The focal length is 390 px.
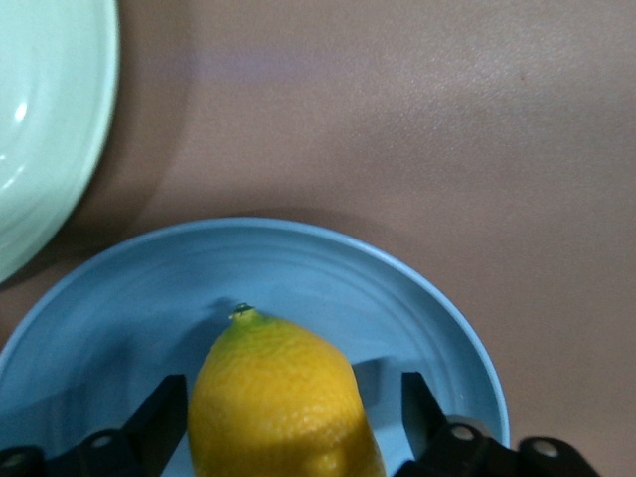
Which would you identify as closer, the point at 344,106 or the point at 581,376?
the point at 344,106

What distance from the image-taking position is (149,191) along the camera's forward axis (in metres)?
0.147

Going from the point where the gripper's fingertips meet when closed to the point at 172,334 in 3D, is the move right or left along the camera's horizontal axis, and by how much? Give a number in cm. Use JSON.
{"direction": "left", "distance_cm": 4.8}

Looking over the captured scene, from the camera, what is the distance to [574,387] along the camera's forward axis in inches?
6.72

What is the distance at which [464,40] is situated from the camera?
0.139m

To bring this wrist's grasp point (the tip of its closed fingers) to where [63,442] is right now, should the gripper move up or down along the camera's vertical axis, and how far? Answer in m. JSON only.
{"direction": "down", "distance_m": 0.021}

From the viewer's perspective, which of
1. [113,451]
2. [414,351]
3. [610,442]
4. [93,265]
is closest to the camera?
[113,451]

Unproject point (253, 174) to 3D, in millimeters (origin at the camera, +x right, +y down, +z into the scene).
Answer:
(-25, -25, 147)

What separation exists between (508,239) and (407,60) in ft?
0.265

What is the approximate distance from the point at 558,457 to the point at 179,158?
0.149 meters

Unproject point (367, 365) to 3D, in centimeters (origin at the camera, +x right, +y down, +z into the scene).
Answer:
(1.9, 5.1, 15.8)

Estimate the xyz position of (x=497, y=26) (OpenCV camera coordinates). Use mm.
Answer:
(64, -78, 138)

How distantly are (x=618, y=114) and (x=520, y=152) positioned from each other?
39 millimetres

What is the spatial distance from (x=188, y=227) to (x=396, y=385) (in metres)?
0.104

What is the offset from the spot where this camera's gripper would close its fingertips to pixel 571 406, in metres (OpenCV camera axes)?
(0.125, 0.016, 0.009)

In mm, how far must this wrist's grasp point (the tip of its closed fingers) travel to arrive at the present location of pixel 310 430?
60

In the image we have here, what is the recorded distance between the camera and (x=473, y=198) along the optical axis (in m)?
0.151

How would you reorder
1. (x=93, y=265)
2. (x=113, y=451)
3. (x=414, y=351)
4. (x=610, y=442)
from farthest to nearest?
(x=610, y=442) → (x=414, y=351) → (x=93, y=265) → (x=113, y=451)

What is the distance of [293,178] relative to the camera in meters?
0.148

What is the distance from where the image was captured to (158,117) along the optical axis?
141 mm

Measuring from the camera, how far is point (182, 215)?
0.490 feet

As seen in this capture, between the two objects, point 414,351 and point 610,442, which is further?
point 610,442

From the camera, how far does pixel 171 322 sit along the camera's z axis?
5.93 inches

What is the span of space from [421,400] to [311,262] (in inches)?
2.36

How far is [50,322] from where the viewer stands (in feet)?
0.442

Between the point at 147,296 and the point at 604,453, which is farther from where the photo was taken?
the point at 604,453

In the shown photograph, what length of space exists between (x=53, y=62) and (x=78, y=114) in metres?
0.021
